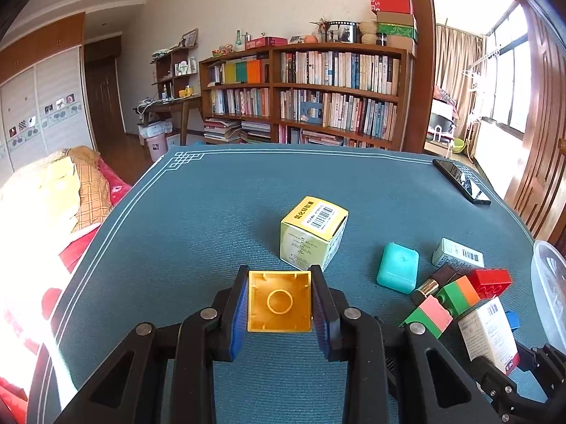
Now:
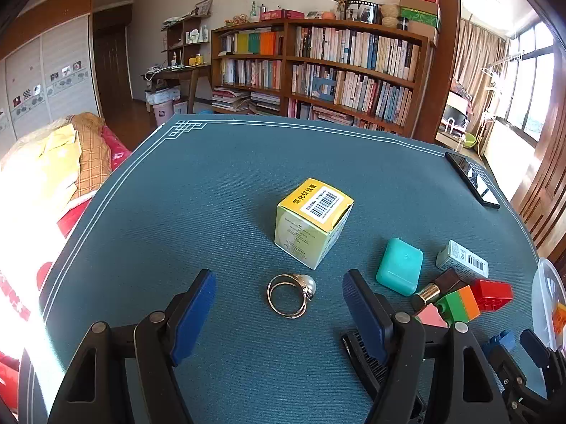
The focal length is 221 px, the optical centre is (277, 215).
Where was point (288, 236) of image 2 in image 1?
[292, 249]
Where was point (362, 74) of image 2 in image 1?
[347, 94]
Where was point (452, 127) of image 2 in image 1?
[440, 135]
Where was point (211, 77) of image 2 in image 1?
[201, 109]
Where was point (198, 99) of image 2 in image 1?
[190, 131]
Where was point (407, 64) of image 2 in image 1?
[389, 79]
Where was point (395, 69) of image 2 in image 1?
[378, 85]
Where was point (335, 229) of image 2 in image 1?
[334, 238]
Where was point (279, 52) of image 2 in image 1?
[265, 79]
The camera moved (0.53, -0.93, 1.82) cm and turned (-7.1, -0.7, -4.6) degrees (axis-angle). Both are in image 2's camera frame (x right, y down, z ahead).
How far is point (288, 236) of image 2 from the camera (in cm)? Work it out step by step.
Match in image 1: (292, 249)
Lens distortion: small
Without the rotation = (292, 249) rotated by (7.1, 0.7, 4.6) degrees = (293, 223)
Shift in y = 223 − 236 = -13 px
Pixels from centre = 223 − 215 = 8 px
Depth = (focal length × move down − pixels from centre × move ahead) ÷ shift = (221 × (-0.93) − 8 × 1.82) ÷ (-13) = (-205.53 − 14.56) ÷ (-13) = -220.09 ÷ (-13) = 16.9 cm
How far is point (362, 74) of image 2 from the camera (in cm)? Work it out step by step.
Match in image 1: (347, 94)
Lens distortion: too large to triangulate
Depth by eye ≈ 93.1 cm
